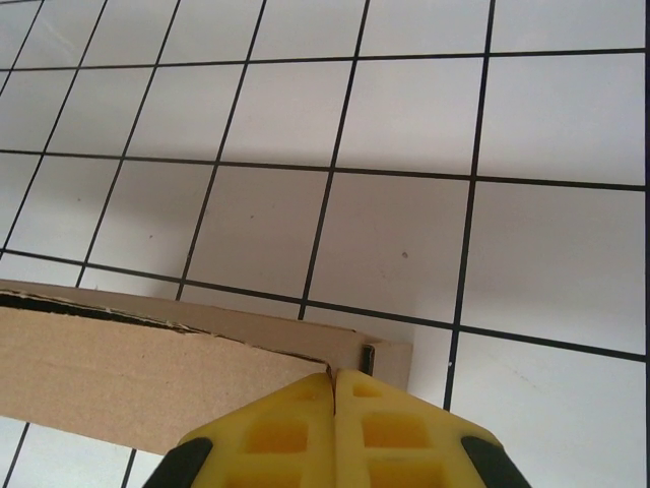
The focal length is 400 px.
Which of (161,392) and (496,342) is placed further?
(496,342)

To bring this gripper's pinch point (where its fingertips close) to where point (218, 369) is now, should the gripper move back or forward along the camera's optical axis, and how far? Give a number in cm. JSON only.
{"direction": "forward", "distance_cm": 2.3}

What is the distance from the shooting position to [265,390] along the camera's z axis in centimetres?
11.1

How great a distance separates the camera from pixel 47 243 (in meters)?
0.355

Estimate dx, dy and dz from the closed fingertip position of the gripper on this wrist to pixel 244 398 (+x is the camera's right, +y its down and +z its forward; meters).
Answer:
(-0.025, 0.008, 0.021)

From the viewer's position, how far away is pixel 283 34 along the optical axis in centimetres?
35.3

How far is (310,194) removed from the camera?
0.298 m

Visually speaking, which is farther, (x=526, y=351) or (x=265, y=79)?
(x=265, y=79)

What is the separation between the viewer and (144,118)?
36.8cm

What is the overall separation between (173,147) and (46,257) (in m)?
0.148

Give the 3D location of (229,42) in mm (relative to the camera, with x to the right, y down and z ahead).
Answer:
(-88, -190, 368)

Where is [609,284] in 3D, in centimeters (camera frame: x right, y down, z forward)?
(16.4, 2.1, 22.9)

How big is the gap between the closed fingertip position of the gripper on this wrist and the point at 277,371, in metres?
0.022

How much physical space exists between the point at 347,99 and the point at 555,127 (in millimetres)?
148

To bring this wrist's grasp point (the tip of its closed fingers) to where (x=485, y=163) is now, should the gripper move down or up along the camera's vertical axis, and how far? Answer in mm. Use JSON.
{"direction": "up", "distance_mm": 92}

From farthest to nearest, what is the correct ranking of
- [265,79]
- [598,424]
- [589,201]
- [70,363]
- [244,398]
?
[265,79] → [589,201] → [598,424] → [70,363] → [244,398]

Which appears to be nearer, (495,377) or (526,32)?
(495,377)

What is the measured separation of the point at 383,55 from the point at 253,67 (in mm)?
114

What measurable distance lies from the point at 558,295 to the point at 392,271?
0.322 ft

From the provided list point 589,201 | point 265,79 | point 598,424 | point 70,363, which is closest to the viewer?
point 70,363

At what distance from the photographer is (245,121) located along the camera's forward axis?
1.100ft

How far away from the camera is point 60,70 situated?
0.423 metres

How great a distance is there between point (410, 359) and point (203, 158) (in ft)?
0.752

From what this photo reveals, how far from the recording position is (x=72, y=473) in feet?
0.922

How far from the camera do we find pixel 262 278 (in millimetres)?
288

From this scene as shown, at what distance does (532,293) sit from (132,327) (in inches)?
8.50

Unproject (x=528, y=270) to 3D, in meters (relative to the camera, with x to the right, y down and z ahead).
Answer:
(0.124, 0.014, 0.242)
